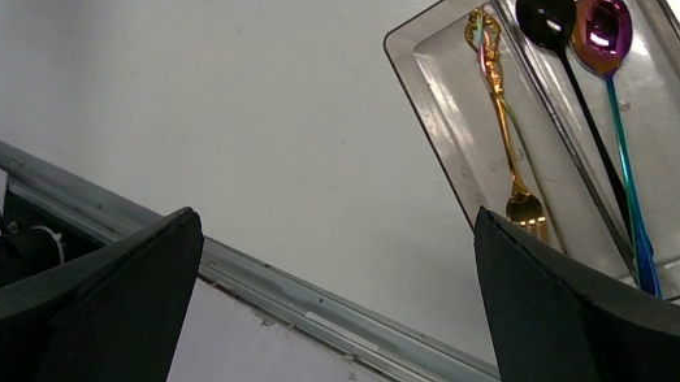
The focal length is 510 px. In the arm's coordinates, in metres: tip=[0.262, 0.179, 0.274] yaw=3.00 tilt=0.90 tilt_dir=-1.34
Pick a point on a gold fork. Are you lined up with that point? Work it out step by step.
Gold fork: pixel (502, 122)
Spot straight below the gripper: (497, 162)
Error right in the image ≈ 0.004 m
Error up in the image ≈ 0.030 m
Image right, in the arm's axes = (cos(yaw), sin(yaw)) = (cos(3.00), sin(3.00)) = (-0.990, 0.141)
Image up, in the arm's axes = (-sin(yaw), cos(yaw)) = (-0.141, -0.990)
Move = error right * image right + error up * image up = 0.004 * (-0.990, 0.141) + 0.030 * (-0.141, -0.990) = (-0.008, -0.029) m
New position = tip + move = (0.262, 0.179) + (-0.008, -0.029) = (0.254, 0.150) m
Distance to move = sqrt((-0.008)^2 + (-0.029)^2) = 0.030 m
Lined up (within 0.02 m)? 0.030 >= 0.02, so no
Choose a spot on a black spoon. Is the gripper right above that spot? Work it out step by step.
Black spoon: pixel (548, 13)
Spot straight below the gripper: (497, 162)
Error right in the image ≈ 0.035 m
Error up in the image ≈ 0.106 m
Image right, in the arm's axes = (cos(yaw), sin(yaw)) = (cos(3.00), sin(3.00)) = (-0.990, 0.141)
Image up, in the arm's axes = (-sin(yaw), cos(yaw)) = (-0.141, -0.990)
Move = error right * image right + error up * image up = 0.035 * (-0.990, 0.141) + 0.106 * (-0.141, -0.990) = (-0.050, -0.100) m
New position = tip + move = (0.262, 0.179) + (-0.050, -0.100) = (0.212, 0.079) m
Distance to move = sqrt((-0.050)^2 + (-0.100)^2) = 0.112 m
Lined up (within 0.02 m)? 0.112 >= 0.02, so no
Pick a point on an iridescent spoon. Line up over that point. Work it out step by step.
Iridescent spoon: pixel (602, 14)
Spot straight below the gripper: (497, 162)
Error right in the image ≈ 0.070 m
Error up in the image ≈ 0.101 m
Image right, in the arm's axes = (cos(yaw), sin(yaw)) = (cos(3.00), sin(3.00)) = (-0.990, 0.141)
Image up, in the arm's axes = (-sin(yaw), cos(yaw)) = (-0.141, -0.990)
Move = error right * image right + error up * image up = 0.070 * (-0.990, 0.141) + 0.101 * (-0.141, -0.990) = (-0.084, -0.090) m
New position = tip + move = (0.262, 0.179) + (-0.084, -0.090) = (0.178, 0.089) m
Distance to move = sqrt((-0.084)^2 + (-0.090)^2) = 0.123 m
Lined up before moving (within 0.02 m)? 0.123 >= 0.02, so no
